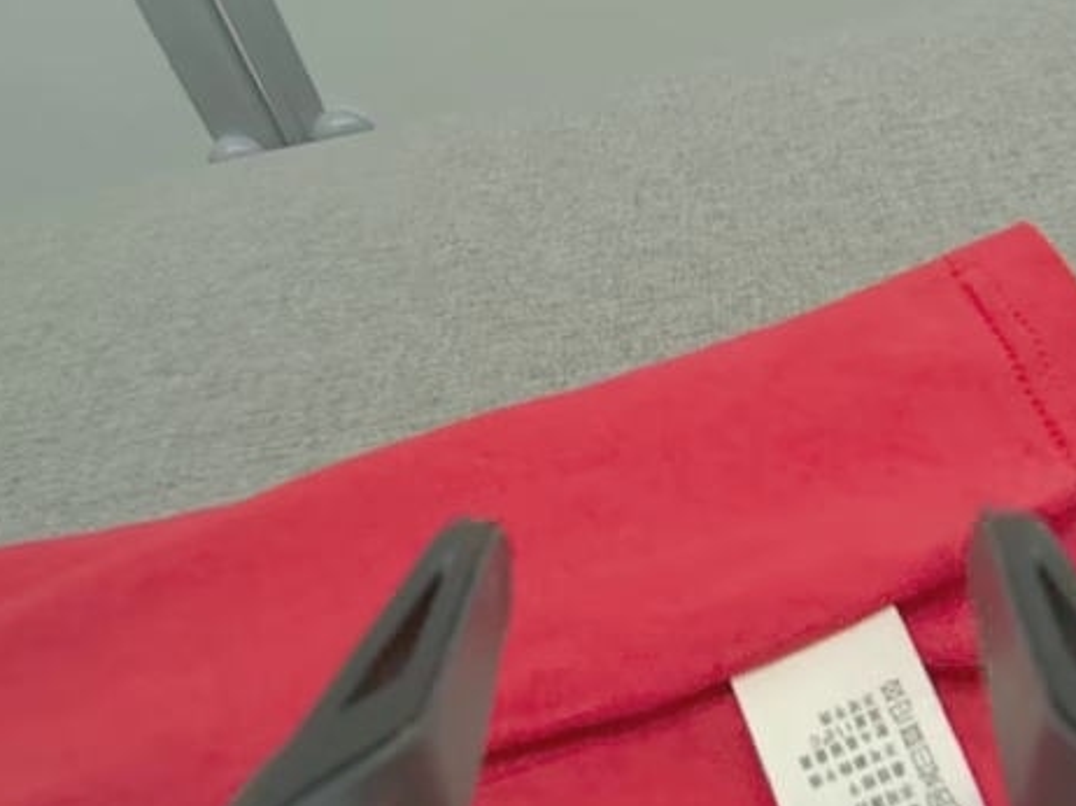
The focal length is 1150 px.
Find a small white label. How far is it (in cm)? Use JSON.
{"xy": [865, 753], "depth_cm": 15.8}
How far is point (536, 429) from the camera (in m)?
0.211
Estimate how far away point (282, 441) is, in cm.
24.5
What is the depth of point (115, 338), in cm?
29.3
